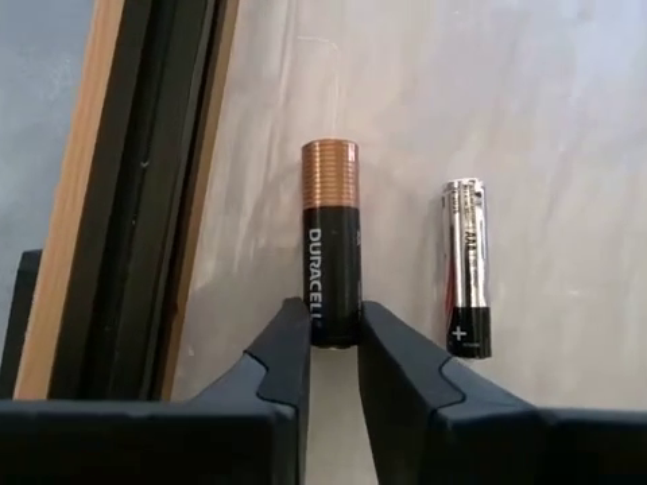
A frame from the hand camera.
Question: Range to the silvery battery?
Answer: About 4 inches from the camera.

